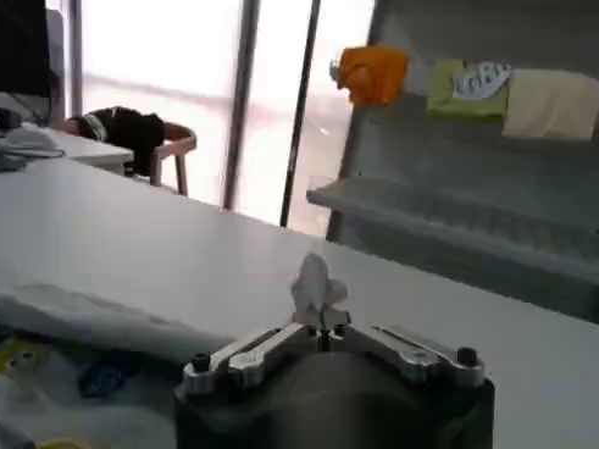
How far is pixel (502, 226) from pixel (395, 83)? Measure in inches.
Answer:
20.1in
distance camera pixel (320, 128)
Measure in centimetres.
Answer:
177.7cm
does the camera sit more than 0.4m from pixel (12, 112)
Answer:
yes
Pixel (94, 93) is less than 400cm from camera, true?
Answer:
yes
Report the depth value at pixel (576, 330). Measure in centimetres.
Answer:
47.5cm
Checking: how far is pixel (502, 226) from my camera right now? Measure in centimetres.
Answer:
115.1cm
